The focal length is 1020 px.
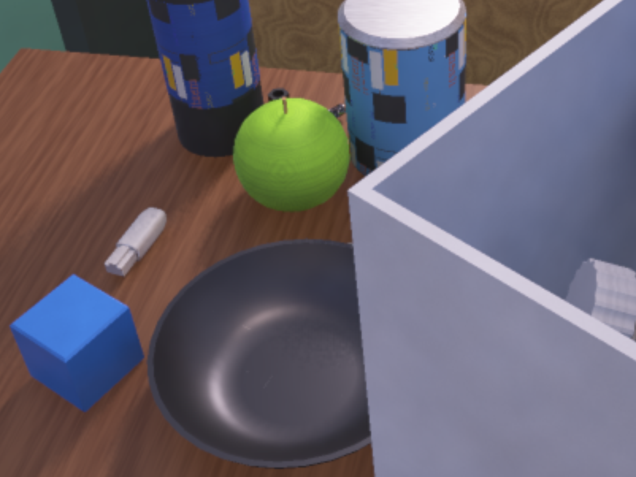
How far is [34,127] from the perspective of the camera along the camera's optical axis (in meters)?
0.710

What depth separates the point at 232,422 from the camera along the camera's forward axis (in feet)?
1.678

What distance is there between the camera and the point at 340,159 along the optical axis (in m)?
0.595

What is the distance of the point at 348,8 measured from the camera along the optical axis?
1.905 ft

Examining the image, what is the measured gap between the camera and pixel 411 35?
55.5cm

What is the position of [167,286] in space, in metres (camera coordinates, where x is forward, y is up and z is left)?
(0.590, -0.027, 0.085)

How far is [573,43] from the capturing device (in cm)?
35.2

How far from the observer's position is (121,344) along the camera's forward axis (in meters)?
0.531

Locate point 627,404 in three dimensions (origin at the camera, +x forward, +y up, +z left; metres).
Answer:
(0.261, -0.042, -0.079)

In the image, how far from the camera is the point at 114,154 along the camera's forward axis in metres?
0.680

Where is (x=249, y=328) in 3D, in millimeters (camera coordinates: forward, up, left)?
(554, -48, 36)

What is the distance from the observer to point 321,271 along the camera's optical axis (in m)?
0.561
